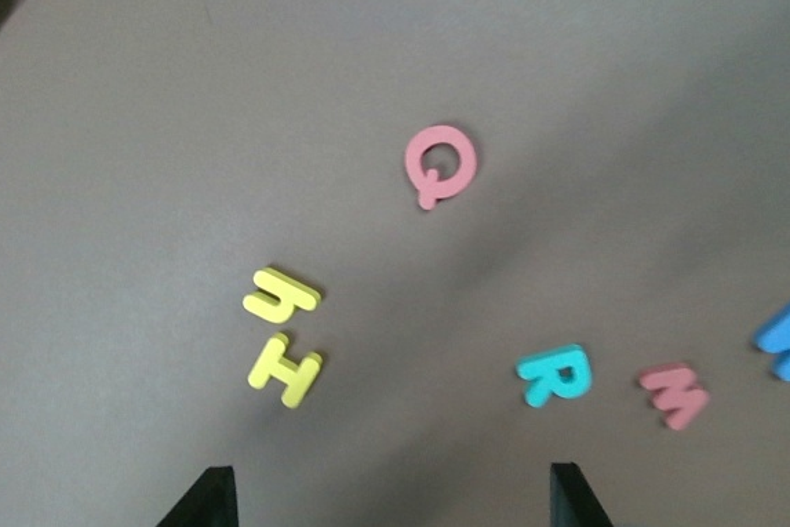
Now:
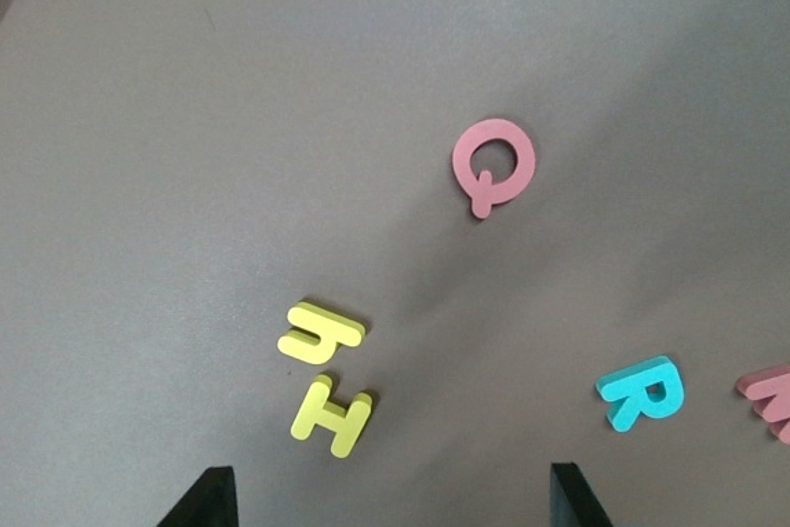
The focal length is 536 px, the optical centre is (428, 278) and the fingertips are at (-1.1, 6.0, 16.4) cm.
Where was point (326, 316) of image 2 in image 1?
[287, 281]
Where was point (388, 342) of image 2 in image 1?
[339, 310]
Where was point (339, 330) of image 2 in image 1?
[298, 295]
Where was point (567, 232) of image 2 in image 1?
[500, 229]
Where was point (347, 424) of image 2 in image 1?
[299, 378]
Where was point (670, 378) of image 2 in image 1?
[580, 364]
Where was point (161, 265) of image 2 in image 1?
[148, 224]
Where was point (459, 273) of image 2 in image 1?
[405, 256]
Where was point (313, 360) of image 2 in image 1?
[273, 319]
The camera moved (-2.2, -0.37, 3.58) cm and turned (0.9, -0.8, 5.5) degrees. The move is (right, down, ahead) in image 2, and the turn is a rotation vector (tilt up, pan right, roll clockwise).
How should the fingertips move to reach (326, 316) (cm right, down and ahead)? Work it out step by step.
In image 1: (287, 281)
Lens distortion: small
Without the rotation = (287, 281) rotated by (-0.9, 0.8, -5.5) degrees = (296, 302)
Parallax in x = 296 - 326 = -30 px
Pixels from centre = 296 - 428 = -132 px
Depth = (focal length * move right - pixels from centre * move ahead) / parallax = (536 * (-2.2) - (-132) * 3.58) / (-30) = (-1179.2 - (-472.56)) / (-30) = -706.64 / (-30) = 23.6 cm
Right of the camera = (x - centre x) * depth / focal length = (326 - 428) * 23.6 / 536 = -4.5 cm
Down from the camera = (y - centre y) * depth / focal length = (316 - 278) * 23.6 / 536 = 1.7 cm
From the fingertips = (right, down, depth) - fingertips = (-4.5, 1.7, 23.6) - (-1.1, 6.0, 16.4) = (-3.4, -4.3, 7.2) cm
Between the fingers? no
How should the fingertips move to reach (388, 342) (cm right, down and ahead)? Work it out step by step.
In image 1: (339, 310)
Lens distortion: small
Without the rotation = (339, 310) rotated by (-0.9, 0.8, -5.5) degrees = (350, 326)
Parallax in x = 350 - 388 = -38 px
Pixels from centre = 350 - 428 = -78 px
Depth = (focal length * move right - pixels from centre * move ahead) / parallax = (536 * (-2.2) - (-78) * 3.58) / (-38) = (-1179.2 - (-279.24)) / (-38) = -899.96 / (-38) = 23.7 cm
Right of the camera = (x - centre x) * depth / focal length = (388 - 428) * 23.7 / 536 = -1.8 cm
Down from the camera = (y - centre y) * depth / focal length = (342 - 278) * 23.7 / 536 = 2.8 cm
From the fingertips = (right, down, depth) - fingertips = (-1.8, 2.8, 23.7) - (-1.1, 6.0, 16.4) = (-0.7, -3.2, 7.3) cm
Between the fingers? no
